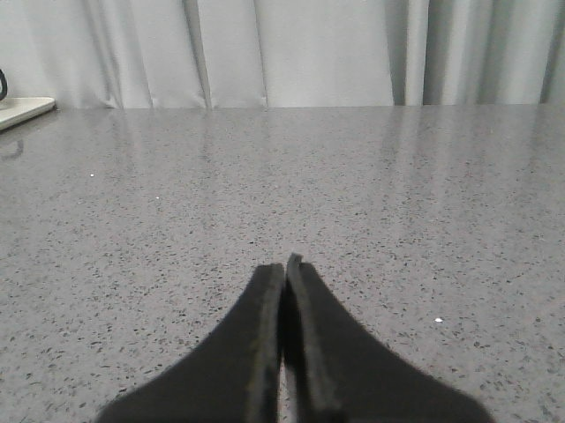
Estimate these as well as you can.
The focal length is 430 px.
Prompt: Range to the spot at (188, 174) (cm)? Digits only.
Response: 42.8

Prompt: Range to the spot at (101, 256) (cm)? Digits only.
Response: 29.4

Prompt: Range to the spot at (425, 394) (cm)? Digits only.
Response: 6.2

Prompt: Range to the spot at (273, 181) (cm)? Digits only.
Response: 40.5

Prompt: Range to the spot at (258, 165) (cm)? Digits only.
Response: 44.5

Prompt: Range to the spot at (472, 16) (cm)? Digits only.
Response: 62.8

